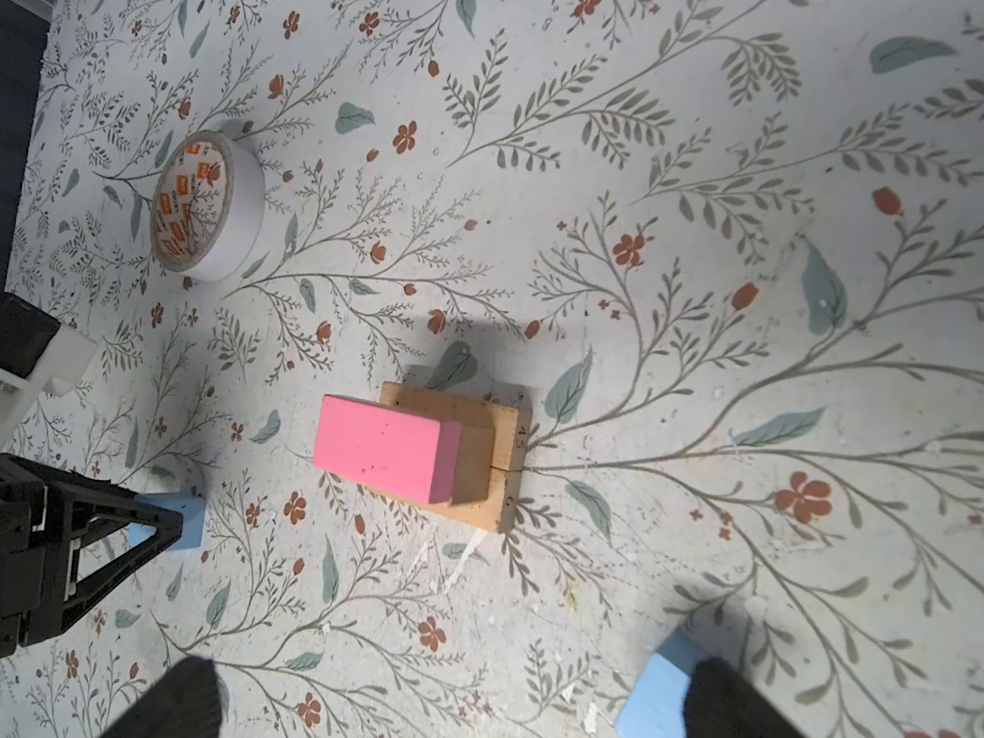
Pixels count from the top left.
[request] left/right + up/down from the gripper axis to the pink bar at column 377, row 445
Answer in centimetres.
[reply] 3 centimetres to the left, 4 centimetres down
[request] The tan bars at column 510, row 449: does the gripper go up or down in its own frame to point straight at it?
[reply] down
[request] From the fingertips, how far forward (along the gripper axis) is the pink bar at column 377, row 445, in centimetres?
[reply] ~12 centimetres
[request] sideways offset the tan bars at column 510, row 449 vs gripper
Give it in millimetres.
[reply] 26 millimetres to the right
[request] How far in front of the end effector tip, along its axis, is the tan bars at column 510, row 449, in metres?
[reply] ~0.13 metres
